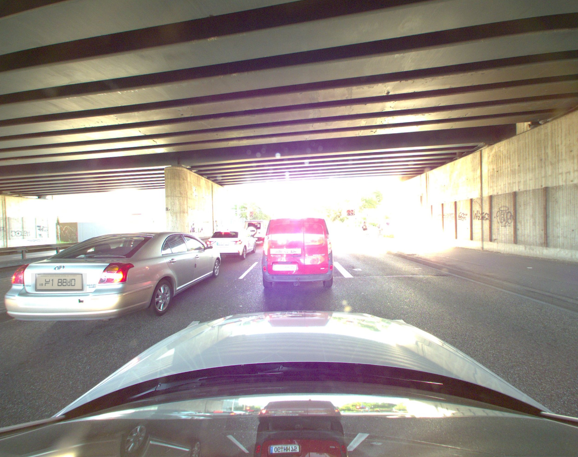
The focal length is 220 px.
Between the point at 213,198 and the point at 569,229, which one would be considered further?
the point at 213,198

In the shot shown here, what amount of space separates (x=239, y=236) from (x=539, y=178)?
11543 mm

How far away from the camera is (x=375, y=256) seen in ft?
34.2

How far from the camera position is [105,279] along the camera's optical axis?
126 inches

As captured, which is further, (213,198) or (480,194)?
(213,198)

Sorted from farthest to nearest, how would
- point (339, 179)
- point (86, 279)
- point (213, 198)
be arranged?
1. point (339, 179)
2. point (213, 198)
3. point (86, 279)

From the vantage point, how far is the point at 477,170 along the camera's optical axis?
10.2m

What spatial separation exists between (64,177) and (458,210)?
82.3ft

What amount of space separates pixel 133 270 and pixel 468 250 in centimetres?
1257

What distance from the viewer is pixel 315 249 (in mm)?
5196

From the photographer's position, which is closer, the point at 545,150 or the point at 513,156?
the point at 545,150

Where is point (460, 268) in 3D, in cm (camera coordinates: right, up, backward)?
(530, -122, -674)

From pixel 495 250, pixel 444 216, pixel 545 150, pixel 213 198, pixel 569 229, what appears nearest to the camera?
pixel 569 229

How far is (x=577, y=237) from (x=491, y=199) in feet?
10.8

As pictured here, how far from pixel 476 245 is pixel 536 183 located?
12.0 ft

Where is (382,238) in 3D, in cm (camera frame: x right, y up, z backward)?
(835, -85, -1970)

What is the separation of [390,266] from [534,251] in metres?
5.18

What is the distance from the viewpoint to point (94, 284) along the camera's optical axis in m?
3.16

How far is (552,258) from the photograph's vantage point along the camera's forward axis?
716cm

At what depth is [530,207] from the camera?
7.86 meters

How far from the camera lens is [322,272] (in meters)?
5.20

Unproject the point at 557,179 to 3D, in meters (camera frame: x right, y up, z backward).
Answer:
(8.72, 1.57, -6.97)

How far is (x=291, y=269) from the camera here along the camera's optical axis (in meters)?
5.18
